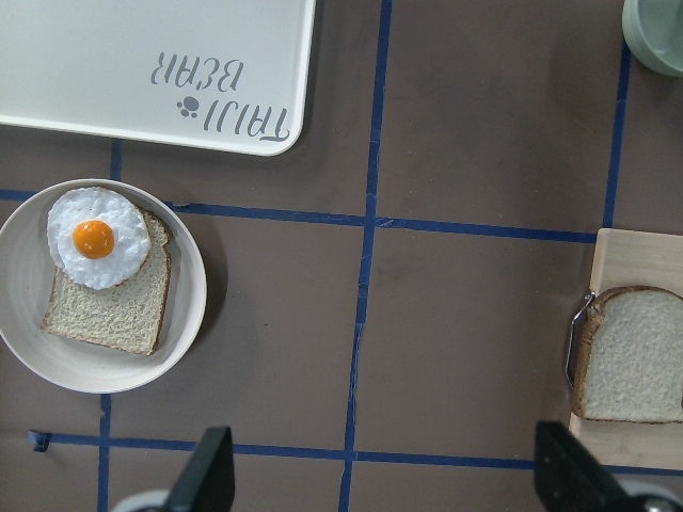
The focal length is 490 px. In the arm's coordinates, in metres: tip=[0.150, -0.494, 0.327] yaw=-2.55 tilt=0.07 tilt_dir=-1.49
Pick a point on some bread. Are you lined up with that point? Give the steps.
Bread: at (630, 365)
Going straight down, the gripper lands at: (346, 303)
Error right in the picture ≈ 0.274 m
Error up in the picture ≈ -0.062 m
Picture right, in the arm's axes = (cos(yaw), sin(yaw)) = (cos(-2.55), sin(-2.55)) = (-0.830, -0.558)
Picture up, in the arm's axes = (-sin(yaw), cos(yaw)) = (0.558, -0.830)
Move = error right × picture right + error up × picture up = 0.274 × (-0.830, -0.558) + (-0.062) × (0.558, -0.830) = (-0.262, -0.101) m
Goal = tip + move = (0.150, -0.494) + (-0.262, -0.101) = (-0.112, -0.595) m
Length of the move = √((-0.262)² + (-0.101)²) = 0.281 m
Lined up (within 0.02 m)? 0.281 ≥ 0.02, so no
